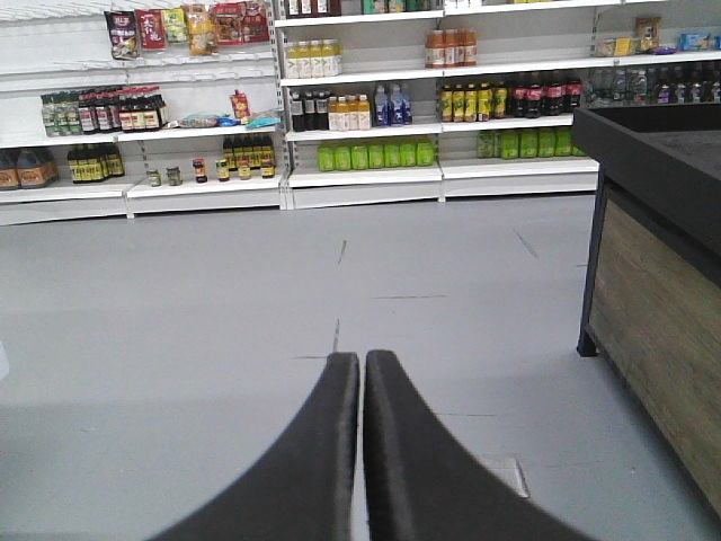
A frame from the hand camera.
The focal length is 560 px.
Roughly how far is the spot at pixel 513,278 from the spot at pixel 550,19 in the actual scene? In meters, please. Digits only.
1.75
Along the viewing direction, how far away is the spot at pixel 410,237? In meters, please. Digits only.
2.70
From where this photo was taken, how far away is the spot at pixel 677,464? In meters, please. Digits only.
1.17
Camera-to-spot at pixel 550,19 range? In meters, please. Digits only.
3.15
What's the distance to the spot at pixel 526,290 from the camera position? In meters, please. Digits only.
2.13
